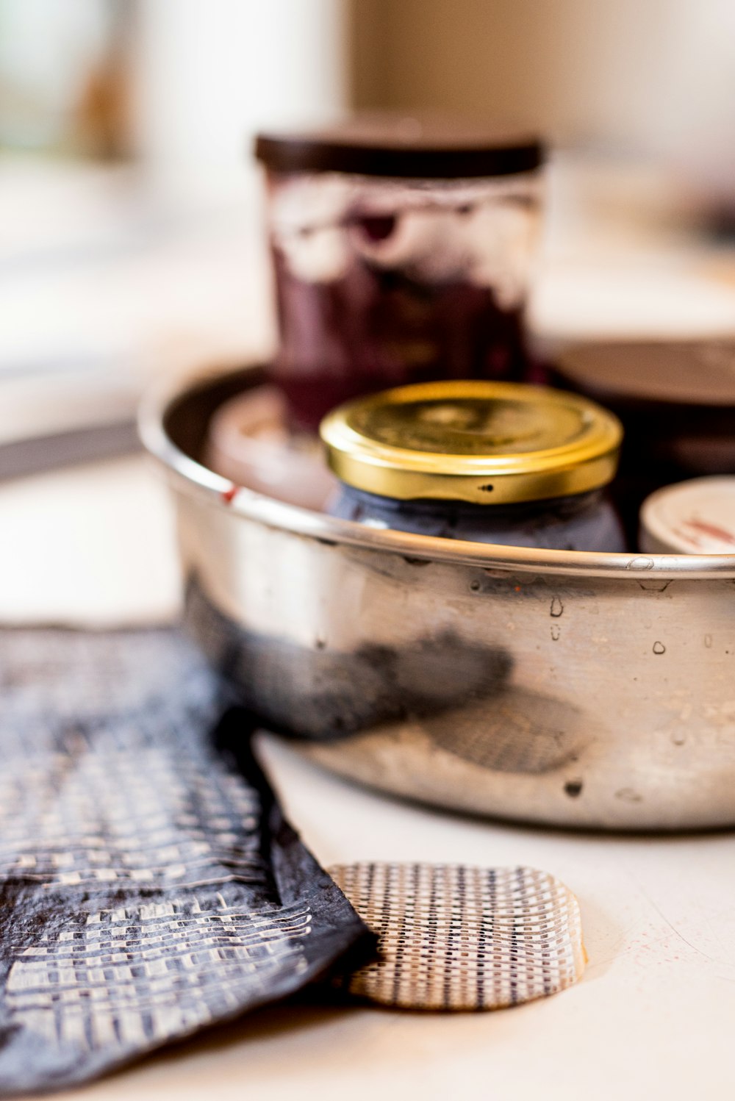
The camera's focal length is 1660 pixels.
length (the dark brown lid at [403, 148])	0.081 m.
length (the gold metal jar lid at [472, 442])	0.072 m.
the jar filled with dark preserve at [398, 256] grasp width	0.095 m.
distant one of the gold metal jar lid at [472, 442], the jar filled with dark preserve at [398, 256]	The jar filled with dark preserve.
the dark brown lid at [403, 148] z distance from camera	0.454 m.
